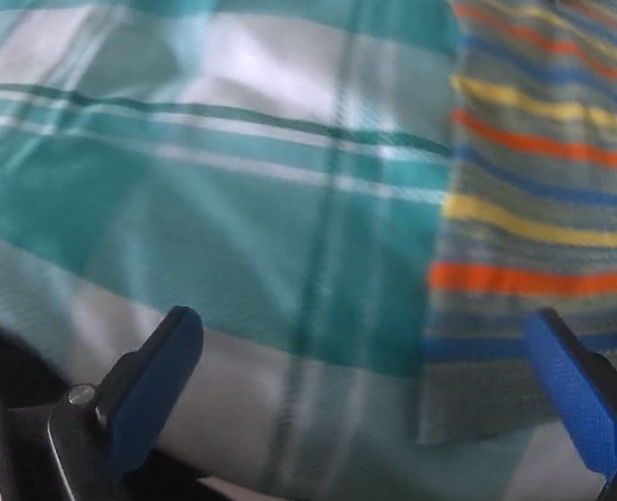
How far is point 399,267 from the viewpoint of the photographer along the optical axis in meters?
0.142

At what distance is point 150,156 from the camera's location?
0.158 m

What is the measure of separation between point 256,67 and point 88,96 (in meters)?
0.091

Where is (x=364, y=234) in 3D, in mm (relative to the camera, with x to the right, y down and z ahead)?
(21, -6, 147)

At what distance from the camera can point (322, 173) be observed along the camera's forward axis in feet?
0.510

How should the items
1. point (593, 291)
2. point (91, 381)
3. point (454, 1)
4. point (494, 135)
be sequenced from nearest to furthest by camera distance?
point (91, 381)
point (593, 291)
point (494, 135)
point (454, 1)

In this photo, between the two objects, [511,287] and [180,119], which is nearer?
[511,287]

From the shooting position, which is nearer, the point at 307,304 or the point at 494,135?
the point at 307,304

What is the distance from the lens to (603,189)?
0.505 feet

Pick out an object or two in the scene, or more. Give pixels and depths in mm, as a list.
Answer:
- teal checked bed (175, 95): 171 mm
- small striped garment (588, 133): 163 mm

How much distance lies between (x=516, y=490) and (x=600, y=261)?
0.353 ft

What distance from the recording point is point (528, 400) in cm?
12.5

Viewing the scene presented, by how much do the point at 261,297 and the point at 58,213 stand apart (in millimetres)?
90

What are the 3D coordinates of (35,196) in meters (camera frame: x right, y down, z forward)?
(-0.118, -0.018, 0.138)

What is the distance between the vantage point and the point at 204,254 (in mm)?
141

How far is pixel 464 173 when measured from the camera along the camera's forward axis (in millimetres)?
154

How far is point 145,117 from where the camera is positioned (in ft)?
0.546

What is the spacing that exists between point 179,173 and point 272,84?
0.198 ft
